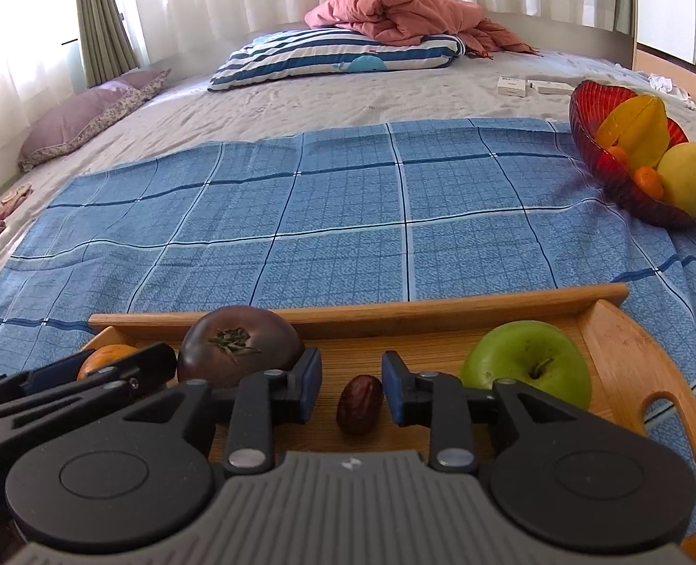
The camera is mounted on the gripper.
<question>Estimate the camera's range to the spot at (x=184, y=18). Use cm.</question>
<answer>108.2 cm.</answer>
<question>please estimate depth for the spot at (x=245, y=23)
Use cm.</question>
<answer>112.4 cm.</answer>
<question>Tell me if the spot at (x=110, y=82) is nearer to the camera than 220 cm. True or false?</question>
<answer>True.</answer>
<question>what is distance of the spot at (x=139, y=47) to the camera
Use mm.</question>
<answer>1115 mm.</answer>
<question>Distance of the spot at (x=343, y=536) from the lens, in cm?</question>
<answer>4.0 cm.</answer>
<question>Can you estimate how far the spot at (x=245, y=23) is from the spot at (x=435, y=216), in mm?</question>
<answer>1385 mm.</answer>
